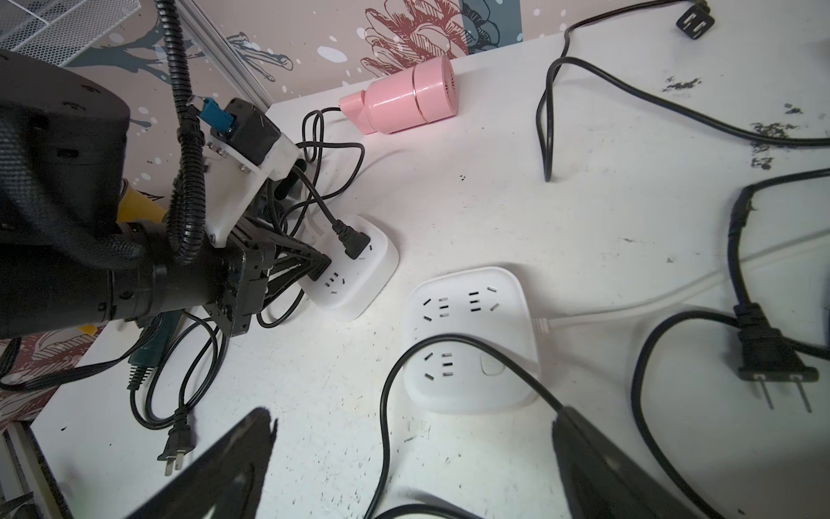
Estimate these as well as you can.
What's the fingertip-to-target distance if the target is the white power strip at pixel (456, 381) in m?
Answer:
0.115 metres
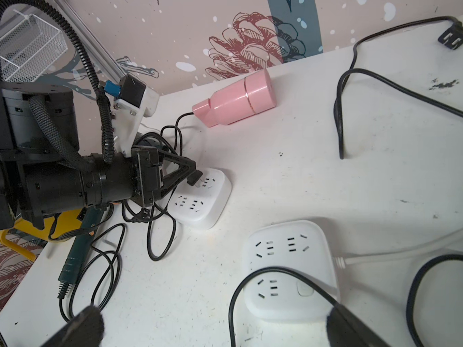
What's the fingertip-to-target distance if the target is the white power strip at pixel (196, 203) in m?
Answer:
0.278 metres
